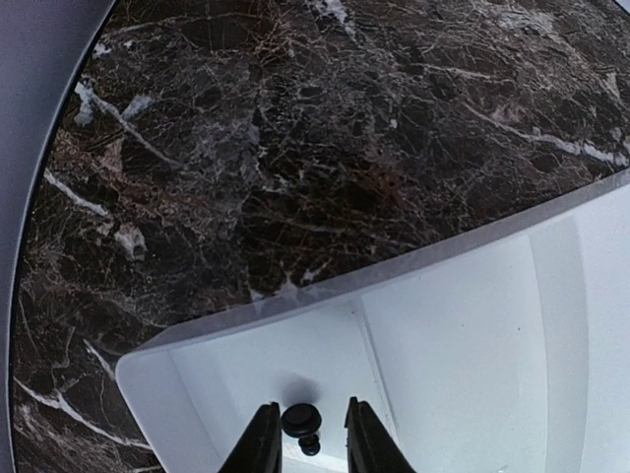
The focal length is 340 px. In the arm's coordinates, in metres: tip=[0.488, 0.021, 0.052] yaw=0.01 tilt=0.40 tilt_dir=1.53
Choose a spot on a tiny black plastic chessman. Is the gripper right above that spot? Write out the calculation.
Tiny black plastic chessman: pixel (300, 419)
Spot straight below the gripper: (312, 375)
Gap right in the image: about -0.005 m
Gap up in the image: about -0.017 m
Image right, in the arm's axes = (cos(yaw), sin(yaw)) = (cos(0.01), sin(0.01)) = (1.000, 0.010)
Image up, in the arm's axes = (-sin(yaw), cos(yaw)) = (-0.010, 1.000)
Move = gap right * image right + gap up * image up = -0.005 * (1.000, 0.010) + (-0.017) * (-0.010, 1.000) = (-0.005, -0.017) m
Goal = tip + move = (0.488, 0.021) + (-0.005, -0.017) = (0.483, 0.004) m
Length of the move = sqrt((-0.005)^2 + (-0.017)^2) = 0.018 m
Lined up (within 0.02 m)? 0.018 < 0.02, so yes
